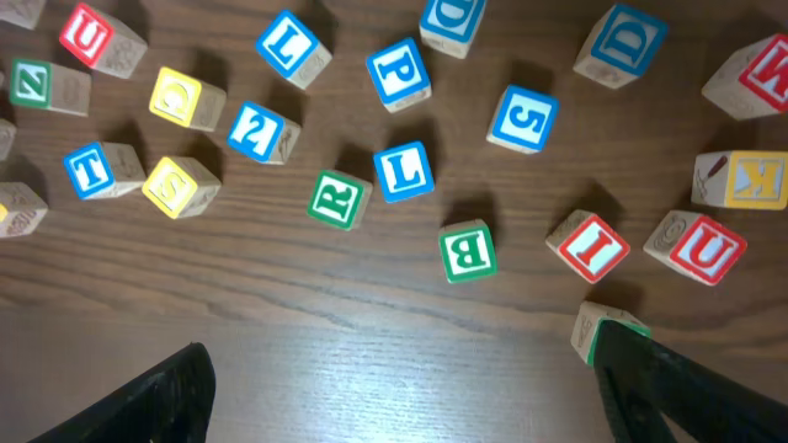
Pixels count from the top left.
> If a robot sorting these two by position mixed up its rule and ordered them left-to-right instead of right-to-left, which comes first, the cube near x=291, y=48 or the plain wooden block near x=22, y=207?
the plain wooden block
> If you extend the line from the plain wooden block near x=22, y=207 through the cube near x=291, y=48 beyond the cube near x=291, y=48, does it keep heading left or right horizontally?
right
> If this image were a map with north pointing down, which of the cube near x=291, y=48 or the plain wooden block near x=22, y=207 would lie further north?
the plain wooden block
